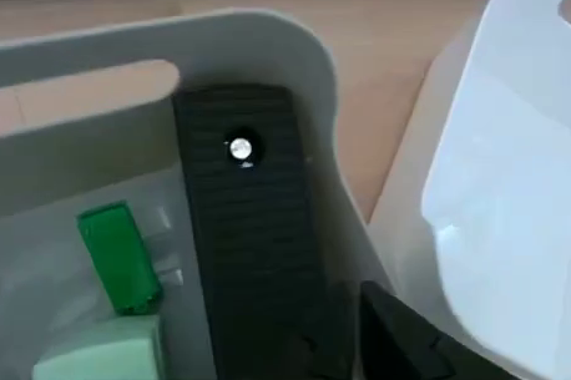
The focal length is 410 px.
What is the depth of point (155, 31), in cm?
9.3
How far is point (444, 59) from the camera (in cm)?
21.8
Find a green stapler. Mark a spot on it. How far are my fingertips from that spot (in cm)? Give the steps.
Where the fingertips would meet: pixel (353, 295), depth ≈ 11.0 cm
Green stapler: pixel (119, 254), depth ≈ 13.7 cm
Ahead = object depth - fingertip depth = 13.7 - 11.0 = 2.7 cm
Right of the fingertips ≈ -7.7 cm
Down from the fingertips ≈ -0.9 cm
Straight-line distance = sqrt(ahead^2 + right^2 + down^2) = sqrt(2.7^2 + (-7.7)^2 + (-0.9)^2) = 8.2 cm
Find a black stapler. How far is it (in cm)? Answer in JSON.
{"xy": [248, 233], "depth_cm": 11.8}
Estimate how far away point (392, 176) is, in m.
0.207
